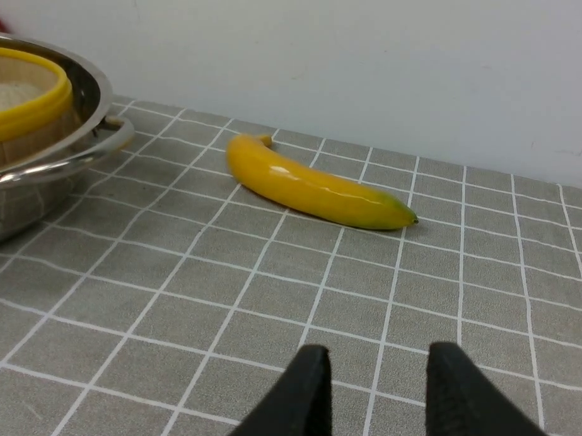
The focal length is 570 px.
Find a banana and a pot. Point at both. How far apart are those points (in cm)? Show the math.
Banana: at (318, 185), depth ≈ 46.2 cm
Pot: at (22, 189), depth ≈ 36.2 cm
Difference in the image plane ≈ 17.9 cm
Depth difference = 46.2 - 36.2 = 10.0 cm
Distance = √(difference in the image plane² + depth difference²) = √(17.9² + 10.0²) = 20.5 cm
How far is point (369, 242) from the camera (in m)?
0.458
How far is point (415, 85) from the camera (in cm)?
56.7
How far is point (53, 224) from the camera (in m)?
0.423
